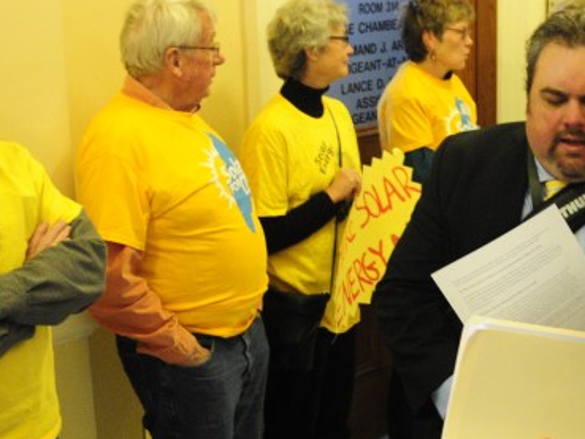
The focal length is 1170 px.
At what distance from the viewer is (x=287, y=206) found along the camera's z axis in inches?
131

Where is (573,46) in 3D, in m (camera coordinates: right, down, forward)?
(0.50, -0.31, 2.05)

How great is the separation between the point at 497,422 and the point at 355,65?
265cm

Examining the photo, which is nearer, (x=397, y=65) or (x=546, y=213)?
(x=546, y=213)

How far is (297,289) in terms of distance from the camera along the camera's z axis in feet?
11.2

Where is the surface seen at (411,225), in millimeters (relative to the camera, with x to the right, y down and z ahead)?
(234, 12, 2296)

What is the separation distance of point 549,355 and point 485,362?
9 cm

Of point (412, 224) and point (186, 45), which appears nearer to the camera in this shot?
point (412, 224)

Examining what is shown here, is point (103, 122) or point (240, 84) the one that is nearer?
point (103, 122)

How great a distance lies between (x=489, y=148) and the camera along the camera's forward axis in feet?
7.37

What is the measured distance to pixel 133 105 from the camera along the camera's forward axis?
114 inches

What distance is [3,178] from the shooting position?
2.56m

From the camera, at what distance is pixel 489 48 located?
458 cm

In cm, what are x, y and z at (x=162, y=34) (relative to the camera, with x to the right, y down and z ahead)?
(-31, -45, 287)

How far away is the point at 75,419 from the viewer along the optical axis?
3.14 meters

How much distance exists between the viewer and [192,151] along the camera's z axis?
2.89m

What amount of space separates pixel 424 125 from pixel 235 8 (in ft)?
2.39

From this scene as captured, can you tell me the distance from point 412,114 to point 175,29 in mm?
1109

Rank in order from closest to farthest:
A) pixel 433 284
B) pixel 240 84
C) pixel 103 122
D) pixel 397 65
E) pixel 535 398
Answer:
pixel 535 398
pixel 433 284
pixel 103 122
pixel 240 84
pixel 397 65

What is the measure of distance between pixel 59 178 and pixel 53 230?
393 mm

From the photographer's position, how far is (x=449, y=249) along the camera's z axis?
2.25 m

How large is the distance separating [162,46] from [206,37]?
0.38 ft

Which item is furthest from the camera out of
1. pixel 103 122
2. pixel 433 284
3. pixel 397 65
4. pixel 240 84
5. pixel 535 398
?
pixel 397 65
